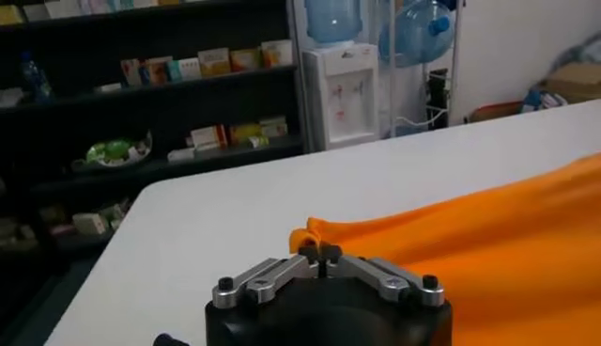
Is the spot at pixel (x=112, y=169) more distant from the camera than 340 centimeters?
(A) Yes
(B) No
B
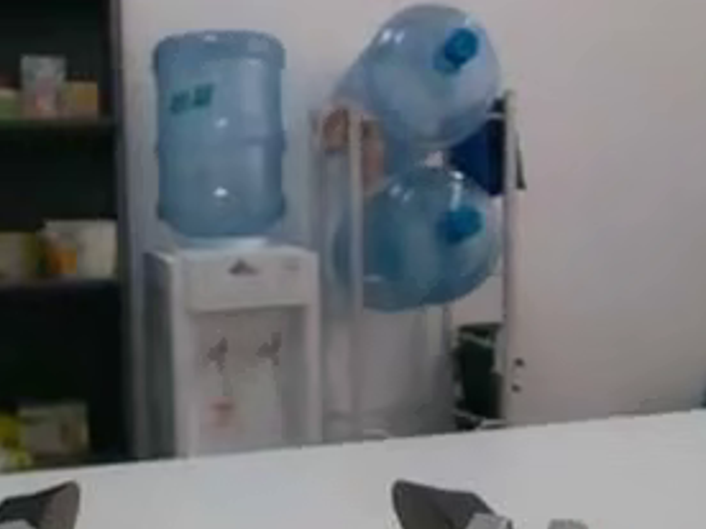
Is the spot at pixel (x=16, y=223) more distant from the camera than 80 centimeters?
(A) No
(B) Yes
B
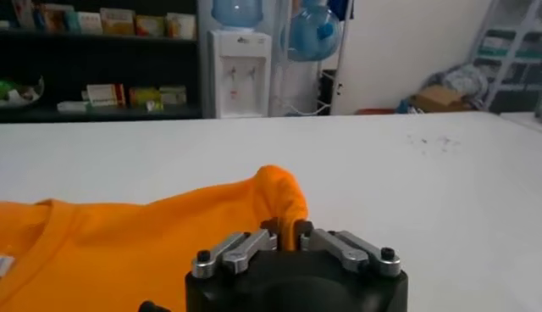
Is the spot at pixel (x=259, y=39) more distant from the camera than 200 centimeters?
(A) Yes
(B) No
B
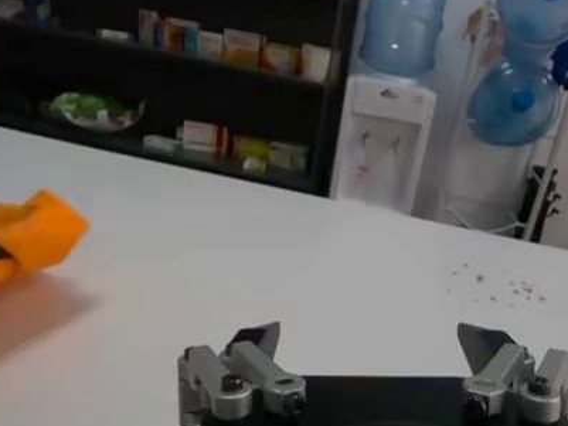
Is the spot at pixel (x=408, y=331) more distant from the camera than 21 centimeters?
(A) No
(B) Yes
B
